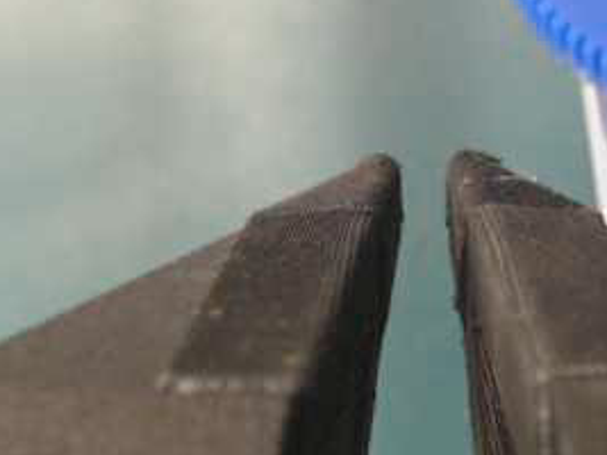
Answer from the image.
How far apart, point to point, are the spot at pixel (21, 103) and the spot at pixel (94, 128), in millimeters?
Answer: 22 mm
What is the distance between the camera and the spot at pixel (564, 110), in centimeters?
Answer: 35.6 cm
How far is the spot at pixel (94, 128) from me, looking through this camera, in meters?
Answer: 0.383 m
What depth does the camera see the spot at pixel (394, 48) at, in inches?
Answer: 14.7 in
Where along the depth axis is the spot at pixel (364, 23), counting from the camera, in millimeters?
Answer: 380 mm
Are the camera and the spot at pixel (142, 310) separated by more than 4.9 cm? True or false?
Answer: true
